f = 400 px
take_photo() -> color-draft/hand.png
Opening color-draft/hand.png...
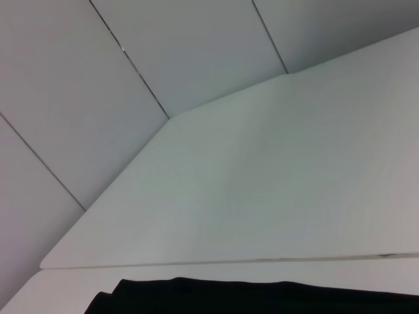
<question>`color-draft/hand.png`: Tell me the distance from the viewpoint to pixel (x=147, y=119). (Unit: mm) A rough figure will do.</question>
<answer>Roughly 1144 mm.</answer>
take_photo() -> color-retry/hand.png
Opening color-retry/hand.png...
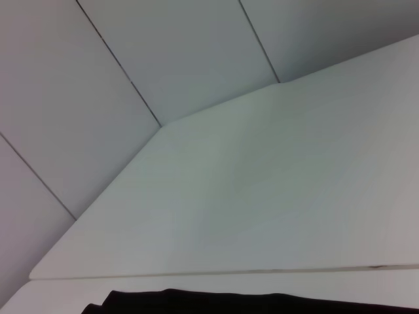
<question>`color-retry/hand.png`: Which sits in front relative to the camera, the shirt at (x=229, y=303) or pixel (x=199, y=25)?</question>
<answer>The shirt at (x=229, y=303).</answer>
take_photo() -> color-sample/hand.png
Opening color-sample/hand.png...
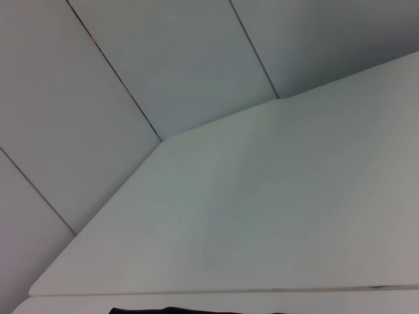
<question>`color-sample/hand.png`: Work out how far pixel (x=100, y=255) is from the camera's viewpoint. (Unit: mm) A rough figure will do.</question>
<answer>Roughly 782 mm.</answer>
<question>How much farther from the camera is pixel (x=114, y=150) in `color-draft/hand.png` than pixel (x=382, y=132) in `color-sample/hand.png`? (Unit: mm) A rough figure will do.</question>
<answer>449 mm.</answer>
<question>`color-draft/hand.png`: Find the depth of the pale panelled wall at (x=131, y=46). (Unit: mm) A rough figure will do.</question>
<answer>Roughly 1097 mm.</answer>
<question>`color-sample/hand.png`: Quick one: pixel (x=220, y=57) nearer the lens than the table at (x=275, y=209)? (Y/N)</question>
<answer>N.</answer>
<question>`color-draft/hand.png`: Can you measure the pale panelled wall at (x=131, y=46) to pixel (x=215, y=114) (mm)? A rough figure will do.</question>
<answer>Roughly 317 mm.</answer>
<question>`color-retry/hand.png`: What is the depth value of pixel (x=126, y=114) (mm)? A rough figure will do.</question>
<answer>Roughly 1113 mm.</answer>
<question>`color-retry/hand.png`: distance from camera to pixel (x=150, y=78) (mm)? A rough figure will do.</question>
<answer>Roughly 1111 mm.</answer>
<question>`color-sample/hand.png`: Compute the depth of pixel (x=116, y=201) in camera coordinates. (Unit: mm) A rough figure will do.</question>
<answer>Roughly 986 mm.</answer>
